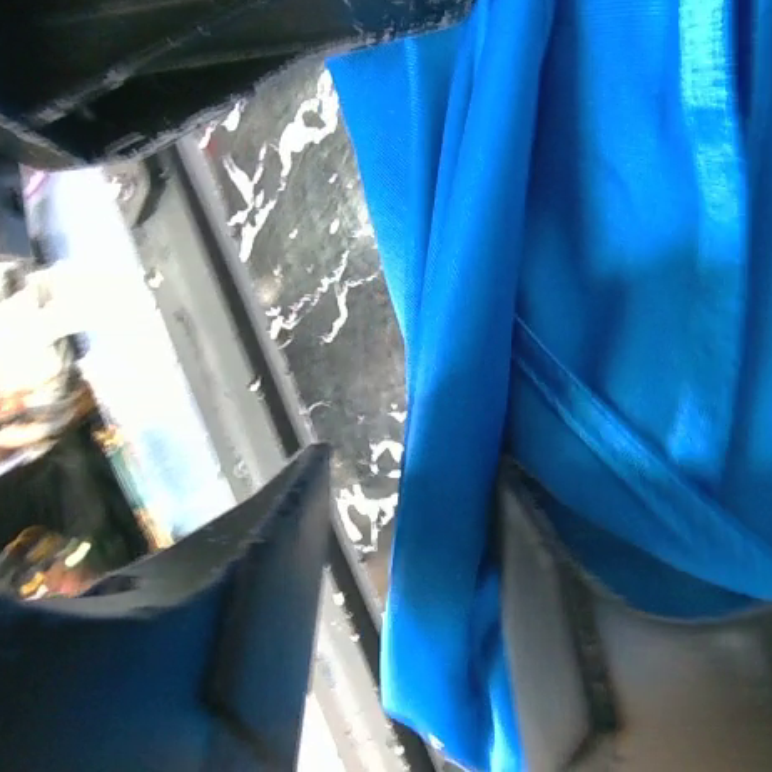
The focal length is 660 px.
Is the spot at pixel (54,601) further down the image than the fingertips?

yes

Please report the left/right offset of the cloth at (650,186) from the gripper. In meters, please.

0.04 m to the right

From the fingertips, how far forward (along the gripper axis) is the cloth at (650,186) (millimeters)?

13 mm

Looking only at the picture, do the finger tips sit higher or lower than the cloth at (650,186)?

lower

